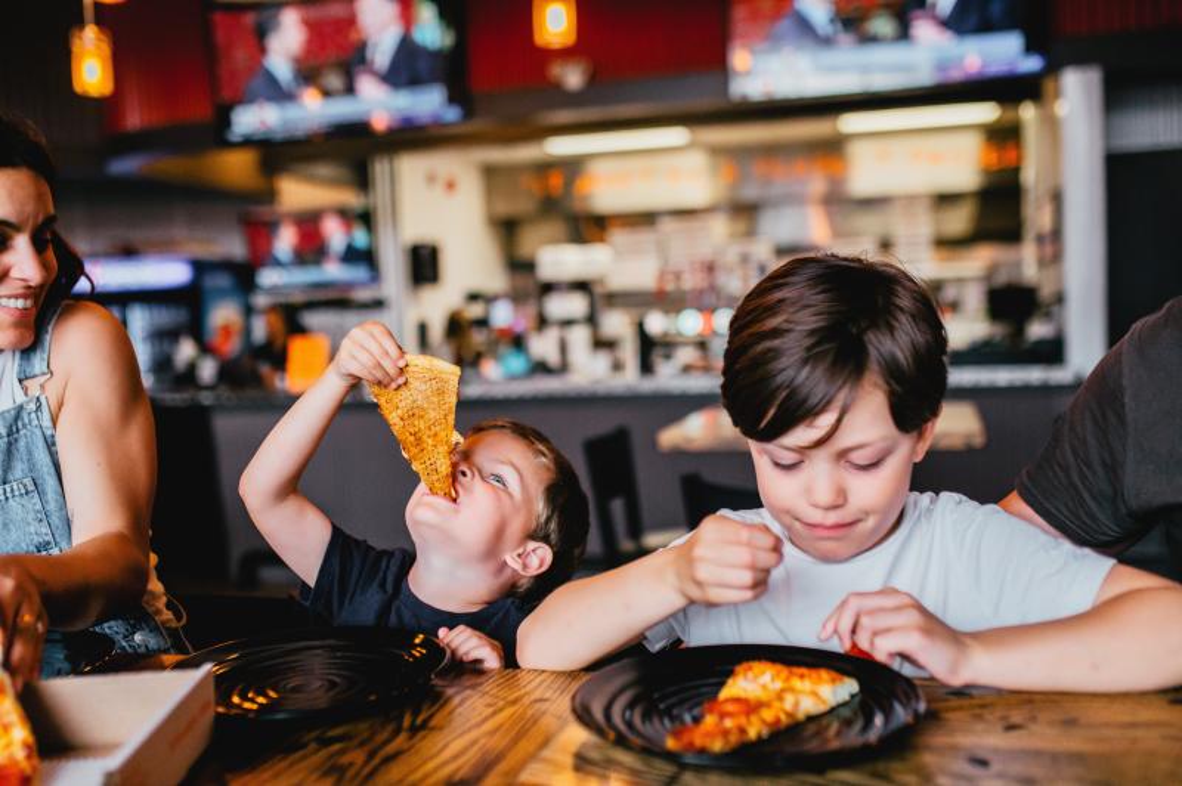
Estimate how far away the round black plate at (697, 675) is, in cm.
108.1
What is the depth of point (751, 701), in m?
1.051
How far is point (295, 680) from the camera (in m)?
1.291
